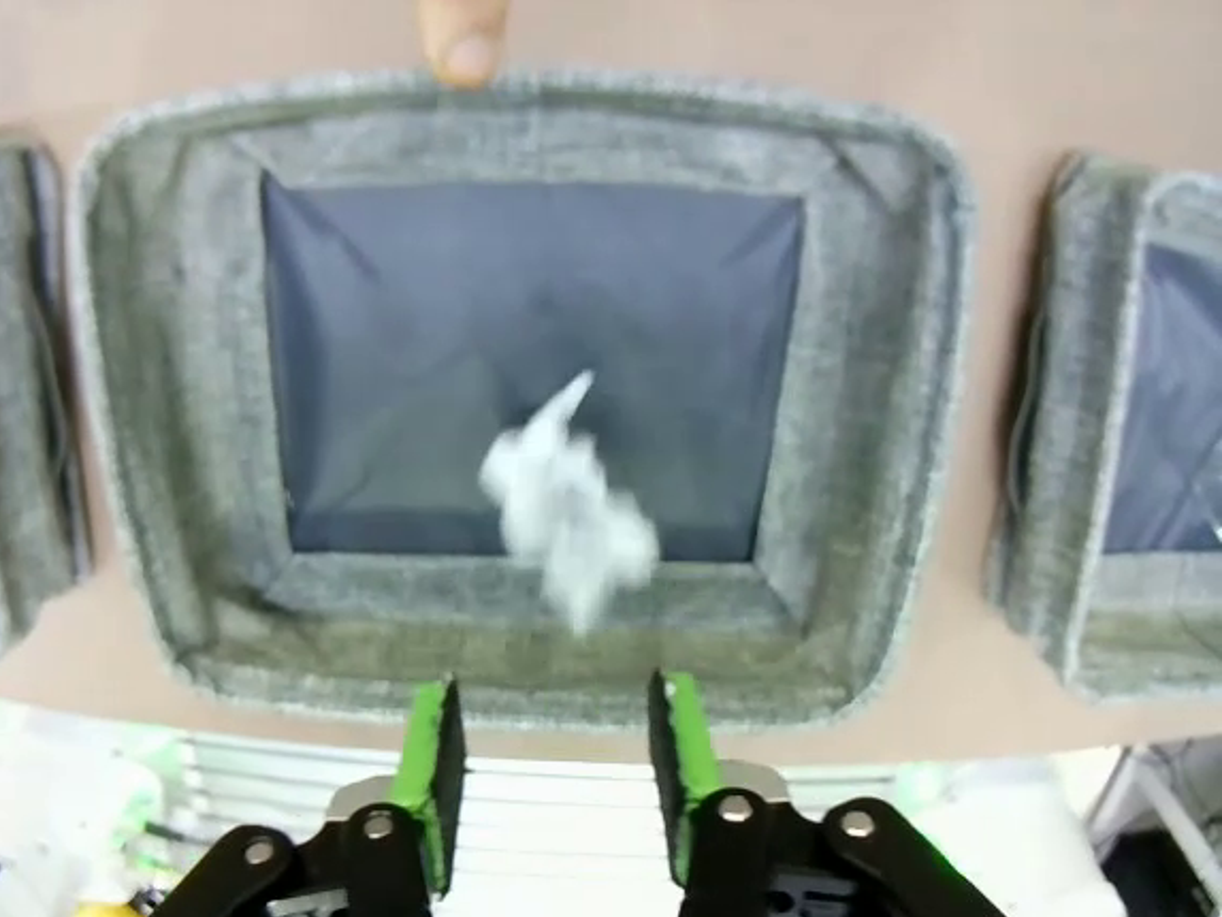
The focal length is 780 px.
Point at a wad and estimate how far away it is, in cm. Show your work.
Pixel: (566, 512)
Opposite edges: (502, 536), (618, 489)
Apparent size = √((618 - 502)² + (536 - 489)²) = 125 px
True size ≈ 5.3 cm
Depth = focal length · true size / apparent size = 780 · 5.3 / 125 = 33.1 cm
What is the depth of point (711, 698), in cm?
29.3
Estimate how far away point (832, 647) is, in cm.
29.9
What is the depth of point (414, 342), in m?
0.30
